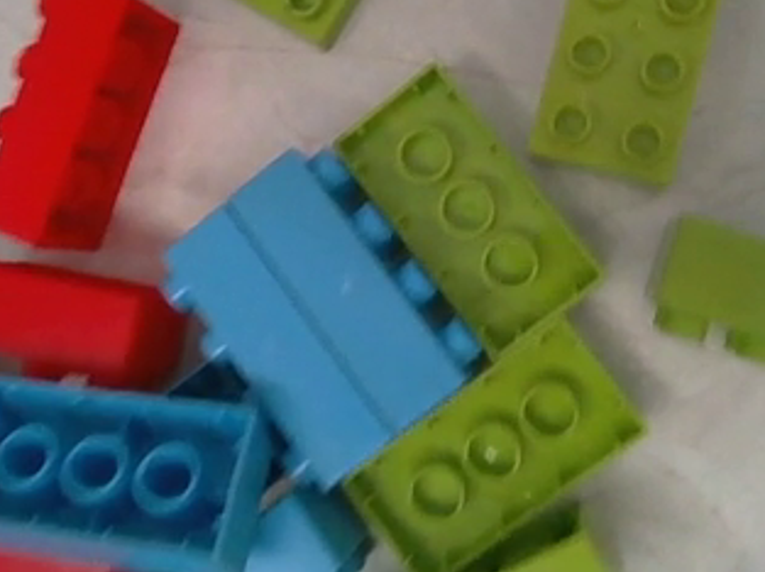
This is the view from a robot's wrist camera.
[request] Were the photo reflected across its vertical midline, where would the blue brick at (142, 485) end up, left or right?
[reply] right
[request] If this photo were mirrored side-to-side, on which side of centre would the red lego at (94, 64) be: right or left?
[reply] right
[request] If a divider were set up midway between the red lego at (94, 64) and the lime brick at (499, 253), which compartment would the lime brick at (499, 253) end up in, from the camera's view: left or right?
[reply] right
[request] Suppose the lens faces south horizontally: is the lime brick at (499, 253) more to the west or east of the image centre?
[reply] west
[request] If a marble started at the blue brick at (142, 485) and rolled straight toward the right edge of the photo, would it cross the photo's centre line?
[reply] yes
